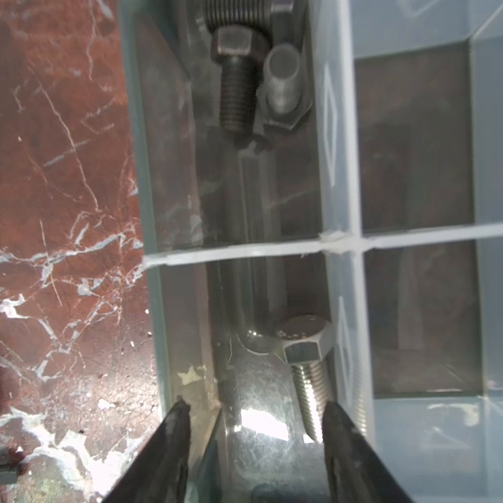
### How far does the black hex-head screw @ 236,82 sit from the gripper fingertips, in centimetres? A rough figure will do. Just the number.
12

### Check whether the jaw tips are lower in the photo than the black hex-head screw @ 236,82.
yes

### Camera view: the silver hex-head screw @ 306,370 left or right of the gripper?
right

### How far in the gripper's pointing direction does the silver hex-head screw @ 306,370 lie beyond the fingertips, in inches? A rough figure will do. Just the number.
1

